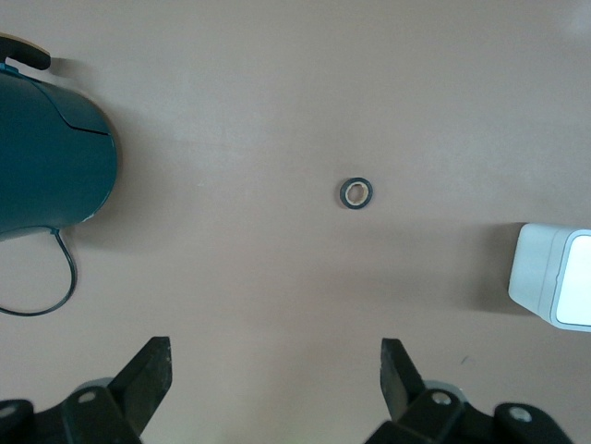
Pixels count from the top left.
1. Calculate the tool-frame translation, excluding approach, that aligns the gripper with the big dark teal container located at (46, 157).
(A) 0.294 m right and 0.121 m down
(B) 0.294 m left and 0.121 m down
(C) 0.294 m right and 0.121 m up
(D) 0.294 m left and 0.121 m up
D
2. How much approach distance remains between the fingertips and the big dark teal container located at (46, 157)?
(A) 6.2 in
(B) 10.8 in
B
